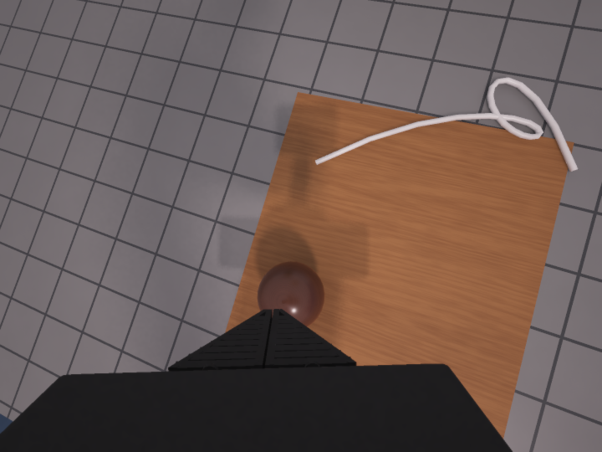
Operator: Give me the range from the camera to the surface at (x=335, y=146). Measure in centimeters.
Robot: About 24.7 cm
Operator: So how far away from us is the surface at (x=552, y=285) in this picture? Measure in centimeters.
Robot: About 20.7 cm
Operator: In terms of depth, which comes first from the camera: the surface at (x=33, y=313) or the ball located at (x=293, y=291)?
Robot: The ball located at (x=293, y=291)
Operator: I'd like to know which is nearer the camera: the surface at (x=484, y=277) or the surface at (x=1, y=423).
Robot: The surface at (x=484, y=277)
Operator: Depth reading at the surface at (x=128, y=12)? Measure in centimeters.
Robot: About 30.5 cm
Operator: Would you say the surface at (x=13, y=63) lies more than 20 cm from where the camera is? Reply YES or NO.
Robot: YES
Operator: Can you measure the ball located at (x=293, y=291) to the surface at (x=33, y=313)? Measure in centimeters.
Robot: About 32.0 cm
